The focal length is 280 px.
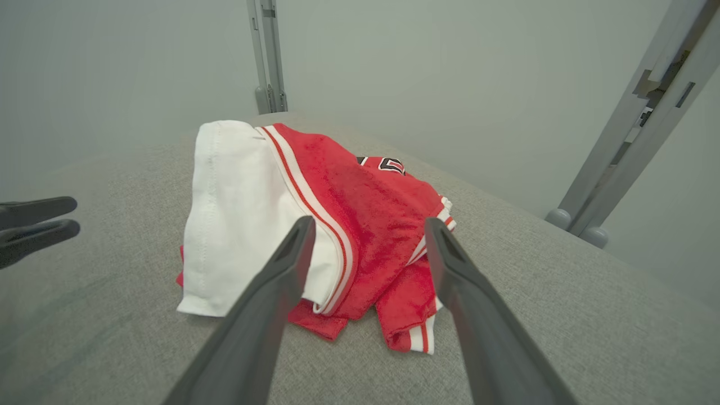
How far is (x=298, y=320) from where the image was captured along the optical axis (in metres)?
0.182

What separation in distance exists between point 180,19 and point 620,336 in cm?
110.8

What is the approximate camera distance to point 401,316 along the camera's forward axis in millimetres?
172

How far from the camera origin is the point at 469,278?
7.8cm

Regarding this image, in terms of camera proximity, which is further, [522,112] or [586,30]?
[522,112]

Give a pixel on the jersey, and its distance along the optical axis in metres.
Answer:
(338, 224), 0.198 metres

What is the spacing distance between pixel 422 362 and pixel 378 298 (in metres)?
0.046

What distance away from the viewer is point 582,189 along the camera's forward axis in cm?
49.6

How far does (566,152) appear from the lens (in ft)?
1.609

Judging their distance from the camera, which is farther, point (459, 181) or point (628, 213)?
point (628, 213)

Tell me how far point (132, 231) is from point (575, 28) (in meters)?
0.642

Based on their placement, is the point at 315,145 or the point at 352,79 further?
the point at 352,79

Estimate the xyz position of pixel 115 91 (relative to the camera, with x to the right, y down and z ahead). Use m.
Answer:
(-0.680, -0.305, 0.752)

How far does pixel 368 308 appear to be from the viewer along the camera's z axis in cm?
18.7

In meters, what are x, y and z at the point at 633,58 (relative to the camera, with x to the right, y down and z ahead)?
(0.394, -0.206, 0.383)

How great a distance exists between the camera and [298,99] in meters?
1.016

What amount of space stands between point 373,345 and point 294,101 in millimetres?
1006

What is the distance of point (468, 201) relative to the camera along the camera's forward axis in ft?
1.057
